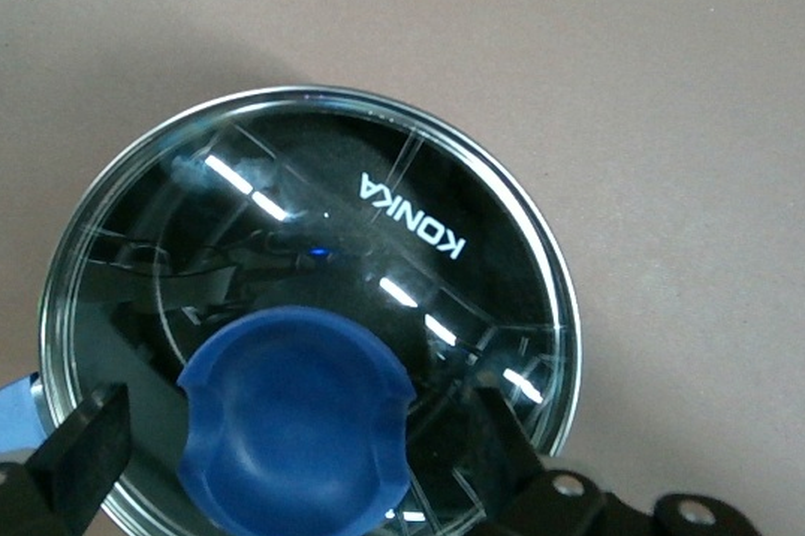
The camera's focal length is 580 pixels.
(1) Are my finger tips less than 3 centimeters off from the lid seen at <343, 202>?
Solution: No
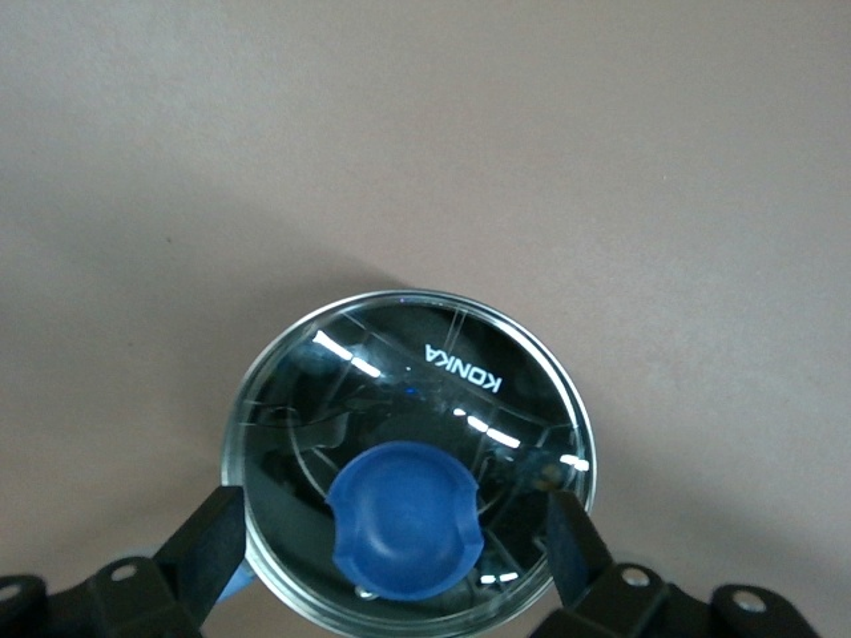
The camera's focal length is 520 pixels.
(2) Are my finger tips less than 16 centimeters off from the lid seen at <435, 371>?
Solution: Yes
